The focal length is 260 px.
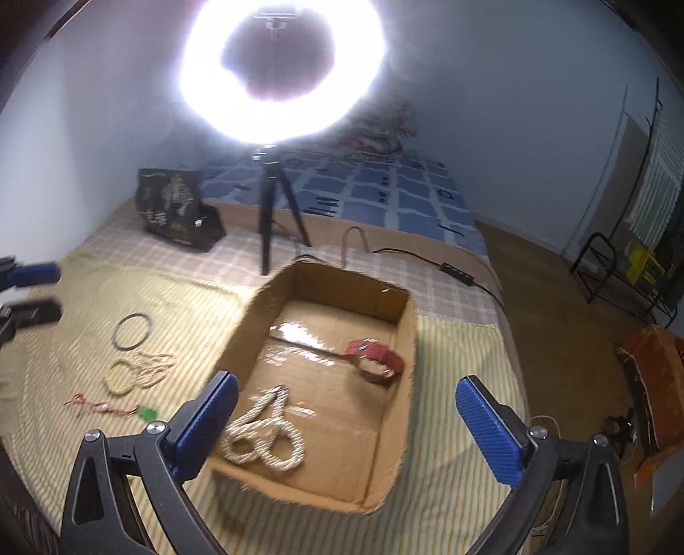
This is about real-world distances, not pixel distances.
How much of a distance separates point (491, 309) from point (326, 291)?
292 millimetres

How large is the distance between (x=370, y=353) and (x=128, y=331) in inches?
13.54

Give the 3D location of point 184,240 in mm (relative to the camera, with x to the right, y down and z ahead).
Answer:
(-304, -107, 423)

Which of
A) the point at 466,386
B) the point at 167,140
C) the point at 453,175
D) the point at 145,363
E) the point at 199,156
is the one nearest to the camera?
the point at 466,386

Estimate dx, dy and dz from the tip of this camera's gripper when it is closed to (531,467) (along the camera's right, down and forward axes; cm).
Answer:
(5.1, 1.1, -8.2)

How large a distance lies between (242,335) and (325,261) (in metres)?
0.229

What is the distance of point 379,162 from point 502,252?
0.867 m

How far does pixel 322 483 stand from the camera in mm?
202

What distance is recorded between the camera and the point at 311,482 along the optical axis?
0.661 ft

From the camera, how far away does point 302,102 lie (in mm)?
271

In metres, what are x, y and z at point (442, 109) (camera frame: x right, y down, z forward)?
(0.552, -1.069, 1.138)

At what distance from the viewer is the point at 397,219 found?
641 mm

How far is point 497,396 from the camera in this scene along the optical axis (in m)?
0.287

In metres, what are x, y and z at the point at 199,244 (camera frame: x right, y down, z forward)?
(-0.269, -0.097, 0.424)

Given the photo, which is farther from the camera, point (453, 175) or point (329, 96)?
point (453, 175)

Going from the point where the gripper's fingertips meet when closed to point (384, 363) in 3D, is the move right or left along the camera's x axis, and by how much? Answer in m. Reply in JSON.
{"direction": "right", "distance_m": 0.038}

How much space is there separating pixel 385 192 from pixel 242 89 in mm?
591

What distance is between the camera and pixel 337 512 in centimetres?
18.6

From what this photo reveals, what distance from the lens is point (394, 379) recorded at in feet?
0.902

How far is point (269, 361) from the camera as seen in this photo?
29.3cm

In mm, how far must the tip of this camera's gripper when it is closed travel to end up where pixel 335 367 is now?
177

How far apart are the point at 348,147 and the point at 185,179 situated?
805mm

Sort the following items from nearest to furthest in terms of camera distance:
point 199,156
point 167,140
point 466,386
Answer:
1. point 466,386
2. point 167,140
3. point 199,156

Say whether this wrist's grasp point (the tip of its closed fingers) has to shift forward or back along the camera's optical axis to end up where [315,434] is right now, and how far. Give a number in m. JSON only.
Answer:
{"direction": "forward", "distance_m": 0.110}

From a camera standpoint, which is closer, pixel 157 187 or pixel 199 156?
pixel 157 187

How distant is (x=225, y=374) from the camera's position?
9.7cm

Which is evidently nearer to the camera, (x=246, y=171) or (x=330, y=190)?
(x=330, y=190)
